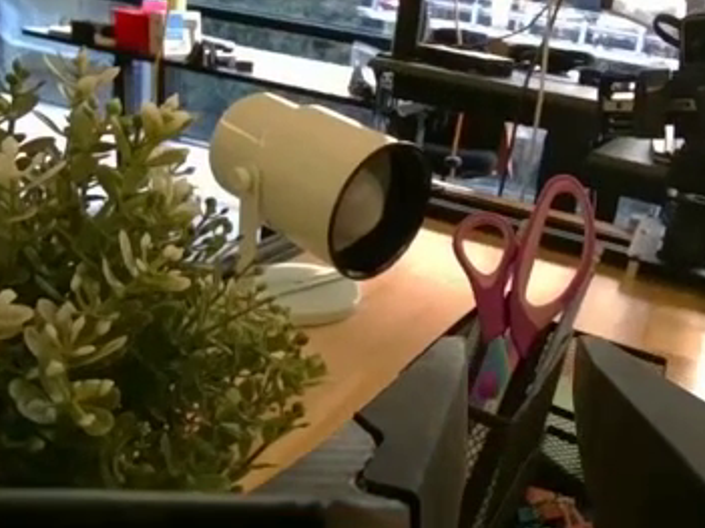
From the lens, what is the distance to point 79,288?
0.150m

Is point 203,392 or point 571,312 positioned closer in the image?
point 203,392

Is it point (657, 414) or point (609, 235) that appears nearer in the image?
point (657, 414)

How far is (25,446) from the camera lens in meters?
0.152

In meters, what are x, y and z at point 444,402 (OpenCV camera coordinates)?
(0.012, 0.017, 0.079)

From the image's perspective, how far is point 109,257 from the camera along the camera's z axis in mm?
156

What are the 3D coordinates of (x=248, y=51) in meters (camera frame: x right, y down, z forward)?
(-0.407, -0.862, 2.723)

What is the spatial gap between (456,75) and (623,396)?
1.111 m

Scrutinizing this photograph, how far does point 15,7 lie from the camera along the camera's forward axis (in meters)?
4.021

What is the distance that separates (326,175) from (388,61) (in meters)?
0.797

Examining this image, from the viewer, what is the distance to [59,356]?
141 millimetres

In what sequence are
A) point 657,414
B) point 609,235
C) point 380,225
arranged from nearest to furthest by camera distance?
point 657,414
point 380,225
point 609,235

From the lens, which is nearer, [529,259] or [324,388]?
[529,259]

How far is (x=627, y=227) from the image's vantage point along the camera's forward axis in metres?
0.823

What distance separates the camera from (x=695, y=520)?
6.0 centimetres

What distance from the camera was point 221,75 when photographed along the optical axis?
7.576 feet

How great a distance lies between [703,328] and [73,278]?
0.591 meters

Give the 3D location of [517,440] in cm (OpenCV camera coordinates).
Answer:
(7.4, 7.9, 28.5)

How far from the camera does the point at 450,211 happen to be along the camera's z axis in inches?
31.91

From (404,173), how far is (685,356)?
29.1 cm

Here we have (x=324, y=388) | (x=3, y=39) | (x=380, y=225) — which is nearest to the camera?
(x=324, y=388)

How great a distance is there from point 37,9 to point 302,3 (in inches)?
66.68
